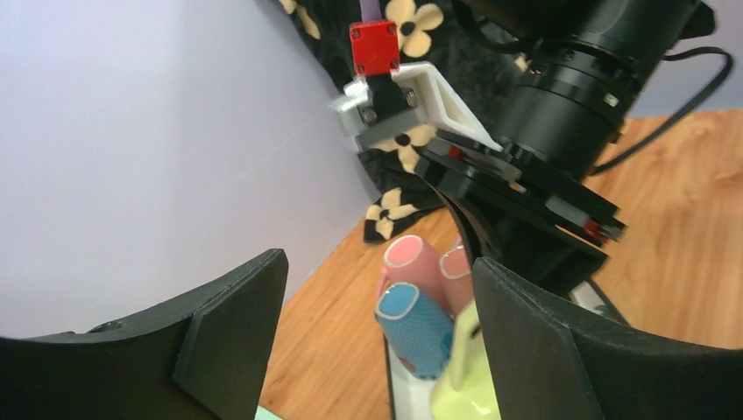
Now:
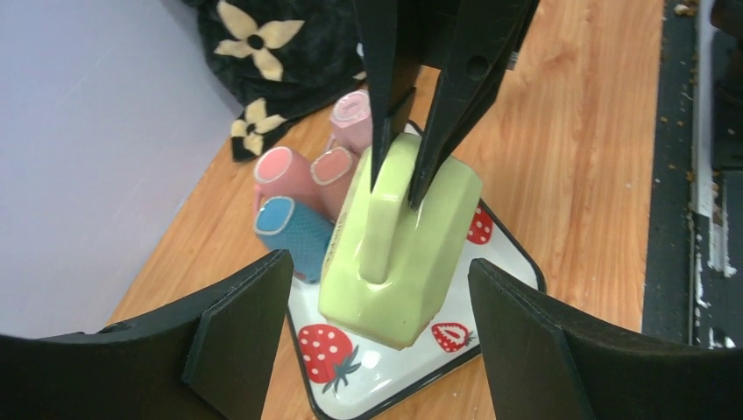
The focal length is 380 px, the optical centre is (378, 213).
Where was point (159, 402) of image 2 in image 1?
on the gripper
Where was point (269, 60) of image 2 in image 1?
[411, 155]
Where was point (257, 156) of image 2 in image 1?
[386, 239]
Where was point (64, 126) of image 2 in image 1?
[241, 194]
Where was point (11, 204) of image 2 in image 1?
[190, 251]
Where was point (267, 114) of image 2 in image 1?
[401, 202]
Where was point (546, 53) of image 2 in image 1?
[718, 171]
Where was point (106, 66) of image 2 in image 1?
[281, 150]
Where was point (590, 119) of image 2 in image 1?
out of view
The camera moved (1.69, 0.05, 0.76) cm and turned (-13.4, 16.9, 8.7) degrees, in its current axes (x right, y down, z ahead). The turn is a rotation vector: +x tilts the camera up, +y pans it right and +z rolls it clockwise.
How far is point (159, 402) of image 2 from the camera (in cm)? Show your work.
Same point in image 1: it moves with the camera, so can't triangulate
Depth by eye: about 6.4 cm
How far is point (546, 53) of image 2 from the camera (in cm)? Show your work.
Same point in image 1: (718, 171)
Lens distortion: small
With the camera's turn undone = (718, 171) rotated by (13.4, -16.9, -8.7) degrees = (554, 55)
Disparity in x = 554 - 546 = 8 px, too small to triangulate
Depth by eye: about 53.5 cm
